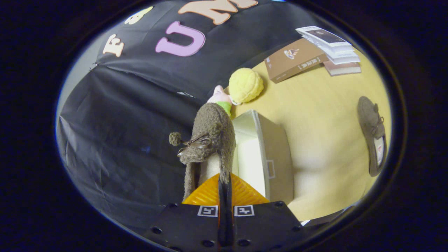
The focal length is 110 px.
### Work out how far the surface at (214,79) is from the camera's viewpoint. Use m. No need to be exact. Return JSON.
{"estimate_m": 0.79}

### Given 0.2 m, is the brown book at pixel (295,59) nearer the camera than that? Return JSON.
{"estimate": false}

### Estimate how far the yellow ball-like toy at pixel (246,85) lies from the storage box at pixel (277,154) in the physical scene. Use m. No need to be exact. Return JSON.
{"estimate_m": 0.32}

